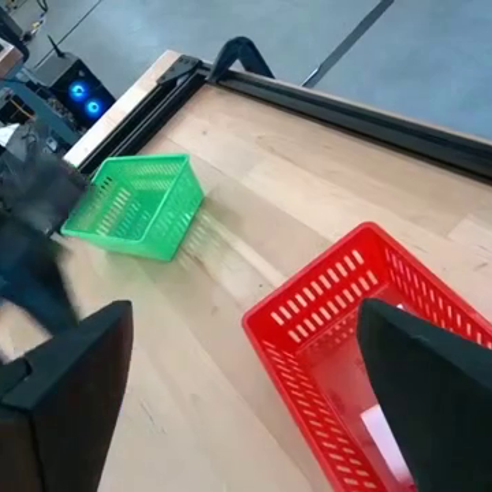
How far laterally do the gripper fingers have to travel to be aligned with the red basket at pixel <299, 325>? My estimate is 2.2 inches to the right.
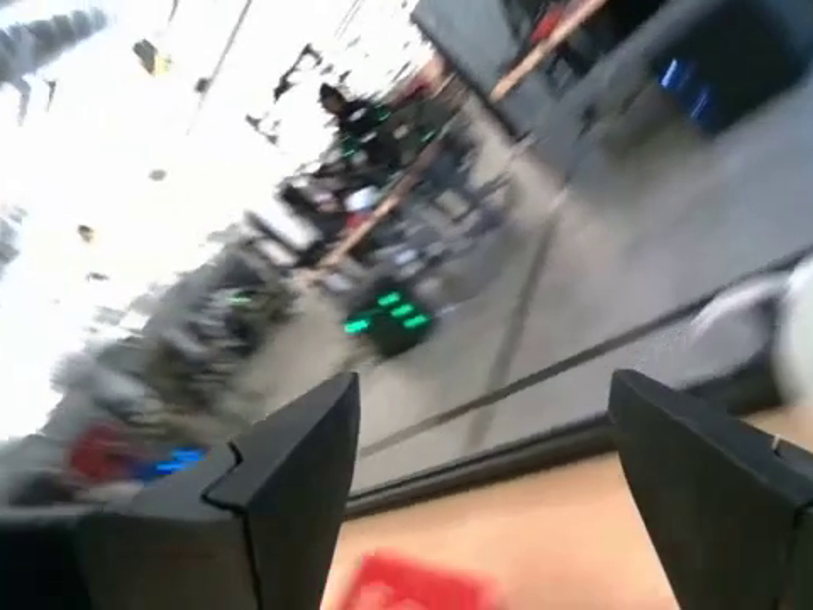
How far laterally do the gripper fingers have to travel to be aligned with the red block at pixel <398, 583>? My estimate is 1.5 inches to the left.
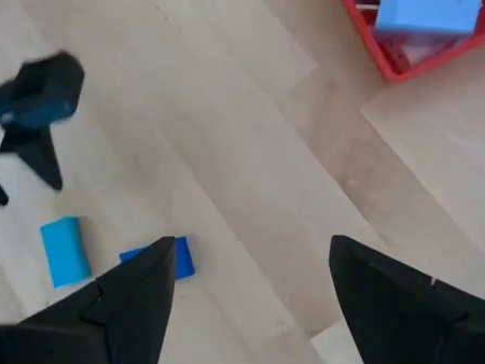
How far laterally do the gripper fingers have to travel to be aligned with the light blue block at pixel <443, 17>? My estimate is 4.7 inches to the right.
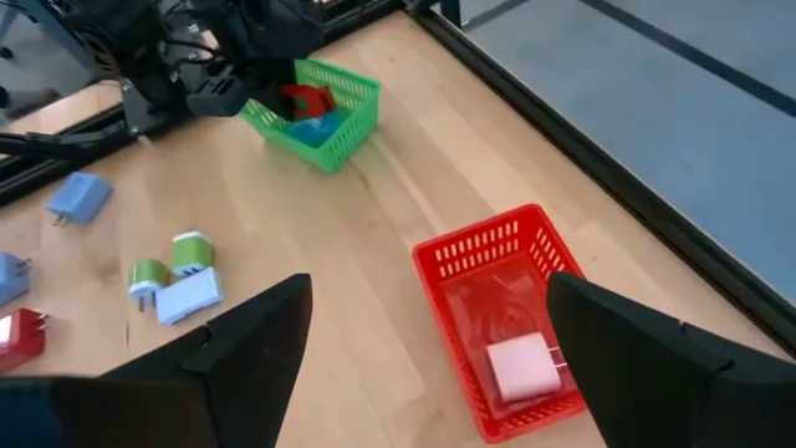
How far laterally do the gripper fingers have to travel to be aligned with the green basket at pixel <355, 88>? My estimate is 2.4 inches to the left.
